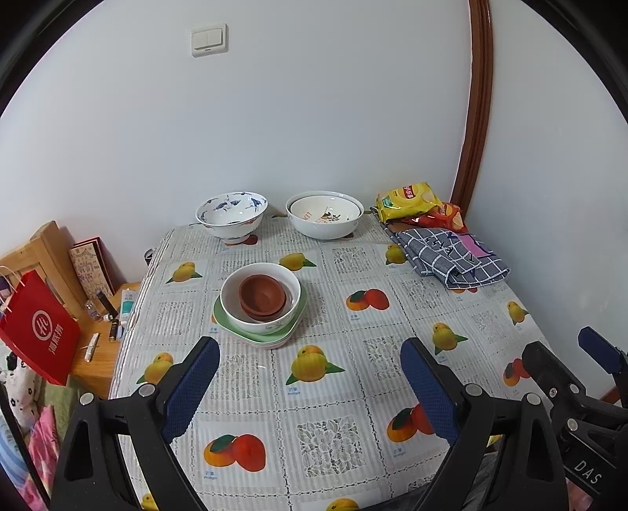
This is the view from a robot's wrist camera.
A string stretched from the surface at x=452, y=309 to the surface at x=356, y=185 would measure forty-five centimetres.
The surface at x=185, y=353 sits thirty-four centimetres from the camera.
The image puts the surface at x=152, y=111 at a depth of forty-one centimetres.
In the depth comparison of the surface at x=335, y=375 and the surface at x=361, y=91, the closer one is the surface at x=335, y=375.
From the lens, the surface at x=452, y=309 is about forty-three centimetres away.
